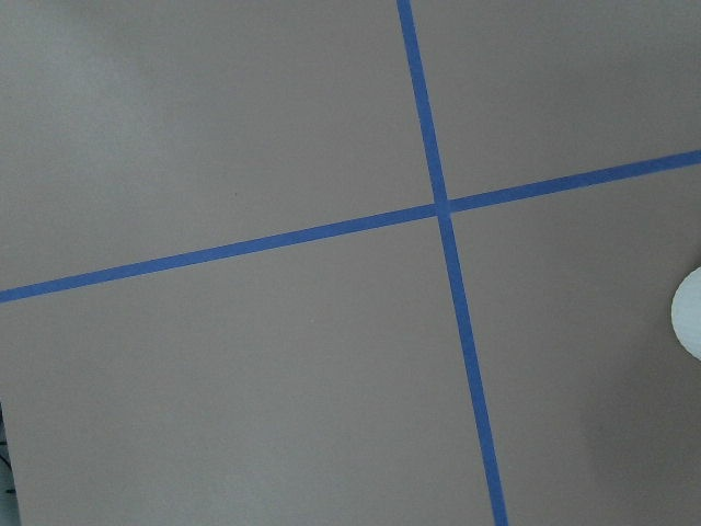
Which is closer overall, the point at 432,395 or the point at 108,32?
the point at 432,395

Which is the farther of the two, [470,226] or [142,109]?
[142,109]

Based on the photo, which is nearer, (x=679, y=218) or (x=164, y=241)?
(x=679, y=218)

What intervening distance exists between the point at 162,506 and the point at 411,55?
0.42 metres

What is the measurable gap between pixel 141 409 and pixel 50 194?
0.20 metres

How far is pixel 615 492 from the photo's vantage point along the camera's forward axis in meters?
0.38

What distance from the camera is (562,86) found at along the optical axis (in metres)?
0.38

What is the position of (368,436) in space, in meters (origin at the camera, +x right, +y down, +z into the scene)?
(0.014, 0.134, 0.401)

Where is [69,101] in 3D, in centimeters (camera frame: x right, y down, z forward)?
(-23.8, -13.9, 42.9)

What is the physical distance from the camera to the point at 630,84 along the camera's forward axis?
375mm

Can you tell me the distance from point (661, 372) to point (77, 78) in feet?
1.71

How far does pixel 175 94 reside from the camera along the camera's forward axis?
41.8 centimetres

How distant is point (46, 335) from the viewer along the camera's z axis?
0.43 meters

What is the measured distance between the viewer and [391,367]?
1.307 ft

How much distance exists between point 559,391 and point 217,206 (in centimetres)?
30.3

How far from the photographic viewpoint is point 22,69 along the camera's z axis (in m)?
0.43

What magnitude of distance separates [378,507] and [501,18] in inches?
15.34

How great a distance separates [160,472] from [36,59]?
365 millimetres

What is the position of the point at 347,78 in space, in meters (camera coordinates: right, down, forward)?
(-0.003, -0.147, 0.400)

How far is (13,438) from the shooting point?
17.19 inches

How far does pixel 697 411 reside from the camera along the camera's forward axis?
1.219 ft
